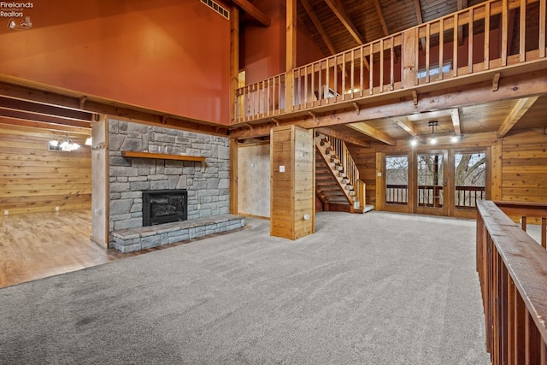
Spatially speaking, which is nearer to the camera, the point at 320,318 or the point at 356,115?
the point at 320,318

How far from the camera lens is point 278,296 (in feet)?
7.87

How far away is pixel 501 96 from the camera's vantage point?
2994mm

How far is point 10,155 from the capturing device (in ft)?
22.3

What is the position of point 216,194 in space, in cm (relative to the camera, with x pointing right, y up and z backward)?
(-135, -28, -580)

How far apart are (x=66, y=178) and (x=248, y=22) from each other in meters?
7.33

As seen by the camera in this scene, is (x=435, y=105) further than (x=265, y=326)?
Yes

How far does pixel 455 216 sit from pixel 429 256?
4.71 meters

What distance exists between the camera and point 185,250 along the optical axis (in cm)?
385

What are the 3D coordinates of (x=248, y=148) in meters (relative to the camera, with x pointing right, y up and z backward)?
(-0.72, 0.98, -7.00)

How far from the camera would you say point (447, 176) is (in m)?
7.34

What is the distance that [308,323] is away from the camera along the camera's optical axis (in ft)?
6.43

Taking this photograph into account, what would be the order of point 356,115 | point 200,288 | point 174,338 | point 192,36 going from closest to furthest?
1. point 174,338
2. point 200,288
3. point 356,115
4. point 192,36

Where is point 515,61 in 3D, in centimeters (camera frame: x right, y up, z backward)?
(266, 132, -269)

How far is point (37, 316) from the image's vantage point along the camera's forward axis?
2.05 metres

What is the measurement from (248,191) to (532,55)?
19.6ft

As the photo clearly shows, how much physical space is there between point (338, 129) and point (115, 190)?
5.15 m

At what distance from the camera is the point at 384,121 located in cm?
571

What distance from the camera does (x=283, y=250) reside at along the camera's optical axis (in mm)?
3867

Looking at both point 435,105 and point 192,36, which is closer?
point 435,105

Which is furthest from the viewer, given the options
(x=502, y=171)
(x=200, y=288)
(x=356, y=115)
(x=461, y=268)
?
(x=502, y=171)

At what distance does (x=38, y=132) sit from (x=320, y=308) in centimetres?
918

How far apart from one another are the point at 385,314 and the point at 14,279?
3950mm
